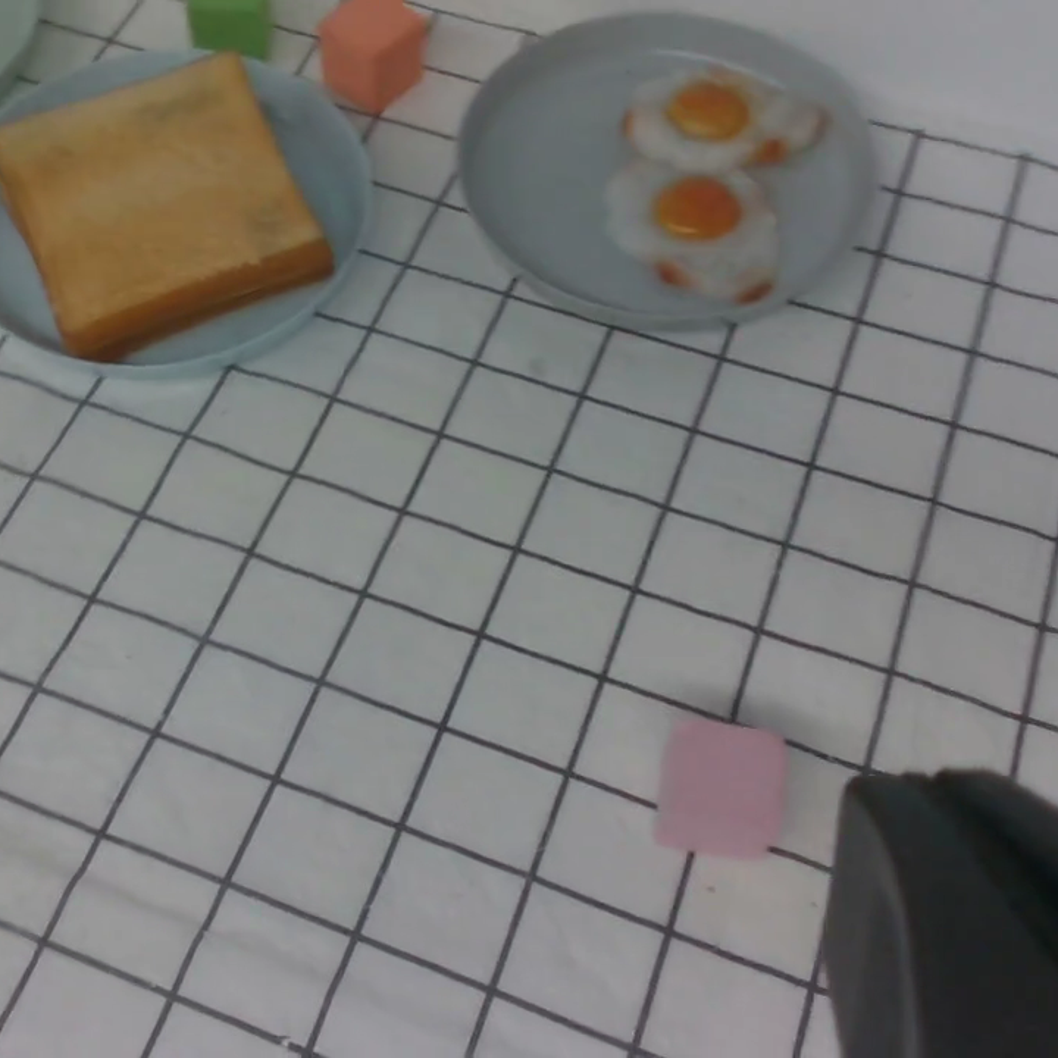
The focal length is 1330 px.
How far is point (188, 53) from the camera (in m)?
0.634
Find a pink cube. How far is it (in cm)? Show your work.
Location: (719, 786)
Edges: (711, 855), (732, 724)
Span in the image = sqrt((732 - 711)^2 + (855 - 724)^2) = 133 px
Real span ≈ 4.6 cm
Distance from the camera = focal length * real span / span in the image = 1330 * 4.6 / 133 = 46.0 cm
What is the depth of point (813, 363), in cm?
56.2
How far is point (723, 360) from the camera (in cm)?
56.5
